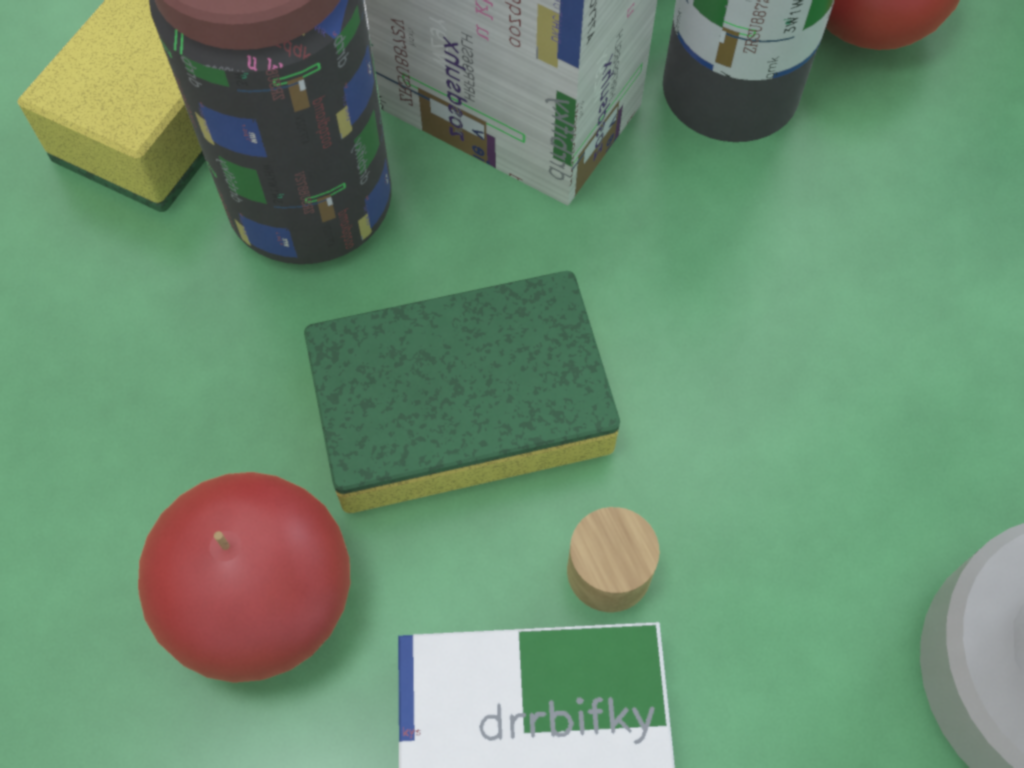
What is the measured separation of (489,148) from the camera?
0.489m

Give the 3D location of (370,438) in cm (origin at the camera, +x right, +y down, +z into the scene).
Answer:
(-5.0, 1.9, 41.7)

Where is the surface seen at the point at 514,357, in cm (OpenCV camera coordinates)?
(0.1, -1.0, 43.1)

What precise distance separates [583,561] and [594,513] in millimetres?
18

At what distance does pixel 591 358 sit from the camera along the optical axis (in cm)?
43.1

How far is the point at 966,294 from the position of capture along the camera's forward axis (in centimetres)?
47.4

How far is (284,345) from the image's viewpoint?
0.463 metres

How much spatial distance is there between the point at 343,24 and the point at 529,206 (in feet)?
0.445

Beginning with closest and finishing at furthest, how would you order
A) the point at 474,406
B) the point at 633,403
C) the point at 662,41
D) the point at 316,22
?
the point at 316,22, the point at 474,406, the point at 633,403, the point at 662,41

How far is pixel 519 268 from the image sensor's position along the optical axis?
0.478 m

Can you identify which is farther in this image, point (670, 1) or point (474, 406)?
point (670, 1)

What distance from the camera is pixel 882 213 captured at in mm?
490

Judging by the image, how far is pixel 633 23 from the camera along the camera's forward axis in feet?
1.460

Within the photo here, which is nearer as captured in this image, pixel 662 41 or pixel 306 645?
pixel 306 645

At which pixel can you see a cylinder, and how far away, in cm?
(612, 559), 40.0 cm

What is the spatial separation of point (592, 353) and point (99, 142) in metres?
0.207

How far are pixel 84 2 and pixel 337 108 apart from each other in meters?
0.209

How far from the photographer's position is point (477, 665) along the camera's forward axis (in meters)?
0.382
